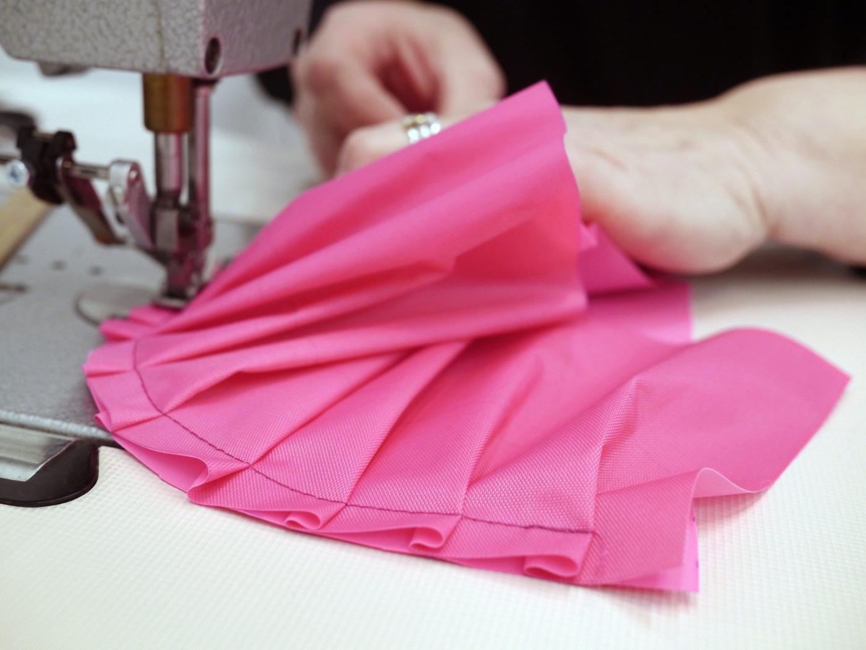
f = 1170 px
Estimate the brass colored part at (168, 103)'s real width, not how big it looks in the image.
1.4 cm
how wide would u say the metal rod at (201, 151) is
0.6 cm
Please report the distance between the lens and the brass colored part at (168, 103).
1: 9.6 cm
2: 17.8 cm
3: 33.1 cm
3: 33.1 cm
